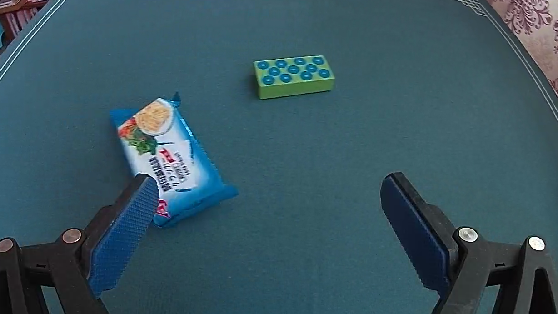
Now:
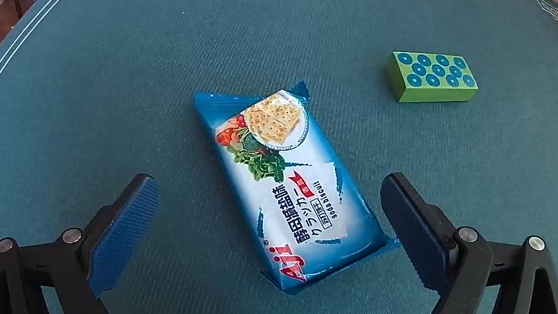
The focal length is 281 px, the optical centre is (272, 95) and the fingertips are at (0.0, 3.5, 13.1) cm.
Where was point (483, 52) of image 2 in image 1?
[361, 48]
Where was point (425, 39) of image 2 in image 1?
[301, 46]
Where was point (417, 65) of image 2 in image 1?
[274, 68]
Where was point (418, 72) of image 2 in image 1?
[273, 74]
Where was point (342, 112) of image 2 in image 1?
[211, 110]
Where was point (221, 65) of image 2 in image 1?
[132, 88]
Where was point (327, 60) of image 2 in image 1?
[208, 75]
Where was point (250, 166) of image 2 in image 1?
[136, 147]
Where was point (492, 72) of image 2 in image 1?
[367, 63]
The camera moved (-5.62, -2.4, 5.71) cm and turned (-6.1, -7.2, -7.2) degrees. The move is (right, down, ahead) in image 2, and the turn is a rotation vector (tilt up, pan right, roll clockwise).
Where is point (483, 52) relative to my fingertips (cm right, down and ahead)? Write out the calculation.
In image 1: (361, 48)
Lens distortion: too large to triangulate
Depth by eye ~ 18.9 cm
Right of the camera ~ 18.1 cm
Down from the camera ~ -3.7 cm
Offset = (right, down, depth) - fingertips = (18.1, -3.7, 18.9) - (0.0, 3.5, 13.1) = (18.1, -7.2, 5.8) cm
If I closed now, would that point be between the fingertips? no
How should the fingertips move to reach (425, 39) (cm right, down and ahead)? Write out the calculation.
In image 1: (301, 46)
Lens distortion: too large to triangulate
Depth by eye ~ 19.2 cm
Right of the camera ~ 11.9 cm
Down from the camera ~ -4.4 cm
Offset = (right, down, depth) - fingertips = (11.9, -4.4, 19.2) - (0.0, 3.5, 13.1) = (11.9, -7.9, 6.1) cm
If I closed now, would that point be between the fingertips? no
